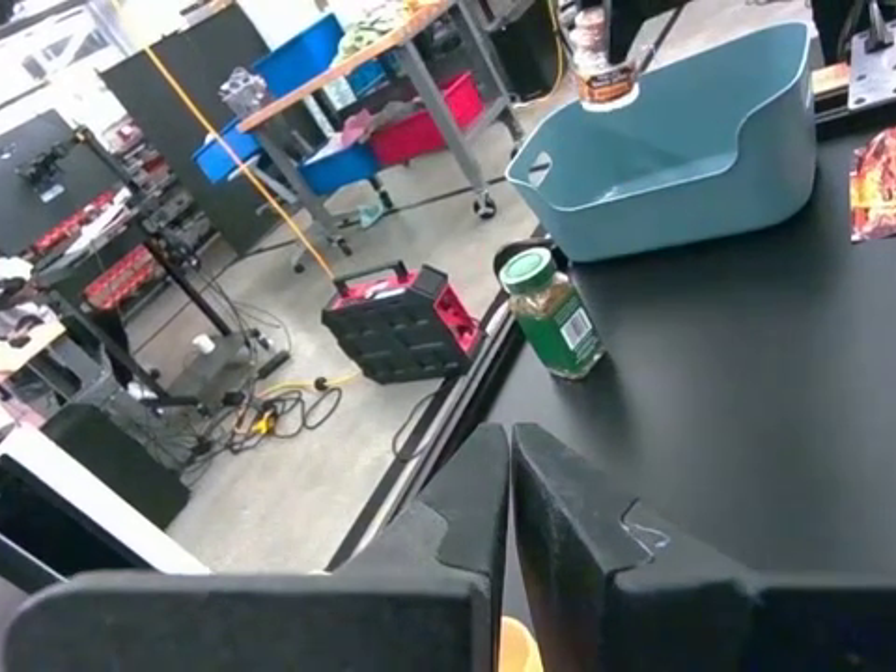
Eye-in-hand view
Operator: The green-capped jar length in metres?
Robot: 0.11
Operator: How far is the red box at (407, 139) located from the green-capped jar at (549, 310) in metres?
Robot: 3.11
Operator: What's the depth of the red box at (407, 139) in this frame in metres?
Robot: 3.36
Operator: Not the length, the width: how wide is the green-capped jar in metres?
Robot: 0.05
